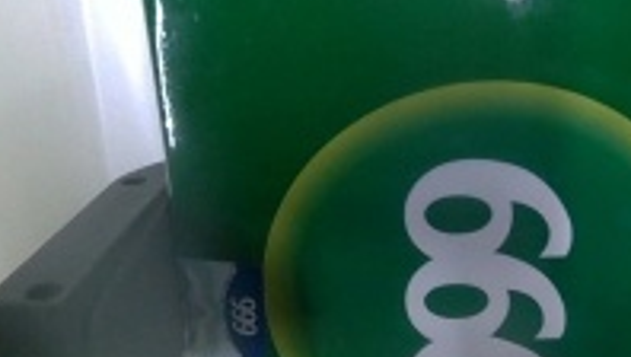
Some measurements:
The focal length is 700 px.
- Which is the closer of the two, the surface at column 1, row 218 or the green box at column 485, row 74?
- the green box at column 485, row 74
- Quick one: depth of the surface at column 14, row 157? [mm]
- about 186 mm
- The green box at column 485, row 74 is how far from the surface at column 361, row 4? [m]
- about 0.015 m
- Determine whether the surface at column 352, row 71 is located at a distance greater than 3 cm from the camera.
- yes
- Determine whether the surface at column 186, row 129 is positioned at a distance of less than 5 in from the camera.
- yes
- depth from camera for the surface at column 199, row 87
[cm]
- about 7.7 cm
